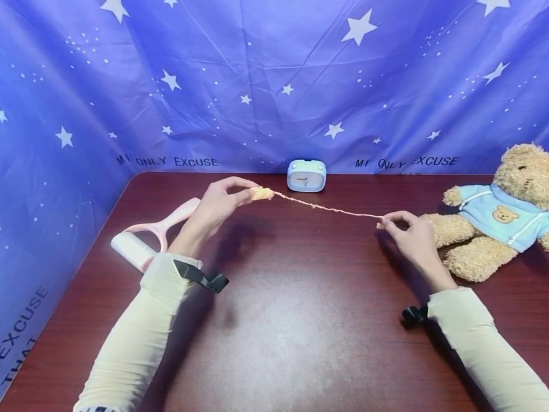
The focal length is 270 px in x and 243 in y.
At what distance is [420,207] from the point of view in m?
0.61

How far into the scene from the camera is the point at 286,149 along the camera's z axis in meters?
0.62

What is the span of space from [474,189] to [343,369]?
0.46 m

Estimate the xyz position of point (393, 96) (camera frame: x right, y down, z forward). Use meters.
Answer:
(0.246, -0.248, 0.539)

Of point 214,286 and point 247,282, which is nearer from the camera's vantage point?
point 214,286

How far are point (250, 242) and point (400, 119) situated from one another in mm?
443

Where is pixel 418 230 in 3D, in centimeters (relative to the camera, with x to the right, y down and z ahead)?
(24.8, 4.7, 45.1)

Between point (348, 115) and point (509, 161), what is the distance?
0.32 meters

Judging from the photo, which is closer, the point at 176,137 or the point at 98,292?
the point at 98,292

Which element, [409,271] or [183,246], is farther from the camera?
[409,271]

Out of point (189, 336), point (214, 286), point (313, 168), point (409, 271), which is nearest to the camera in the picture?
point (214, 286)

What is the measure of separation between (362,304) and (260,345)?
19.8cm

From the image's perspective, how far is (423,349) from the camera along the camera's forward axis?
42.8 cm

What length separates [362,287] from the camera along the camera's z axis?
1.650ft

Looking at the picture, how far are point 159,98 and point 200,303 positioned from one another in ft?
1.53

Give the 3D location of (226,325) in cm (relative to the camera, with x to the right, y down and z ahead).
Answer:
(-8.3, 23.1, 46.9)

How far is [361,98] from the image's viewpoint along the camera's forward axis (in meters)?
0.51

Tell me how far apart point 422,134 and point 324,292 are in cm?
43.5

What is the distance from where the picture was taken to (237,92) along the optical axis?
488 mm

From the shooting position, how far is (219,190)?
43.1 cm

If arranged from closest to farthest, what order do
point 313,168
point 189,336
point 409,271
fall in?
point 189,336 < point 409,271 < point 313,168

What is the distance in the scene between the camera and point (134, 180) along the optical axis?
728mm

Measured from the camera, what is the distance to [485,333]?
1.135ft
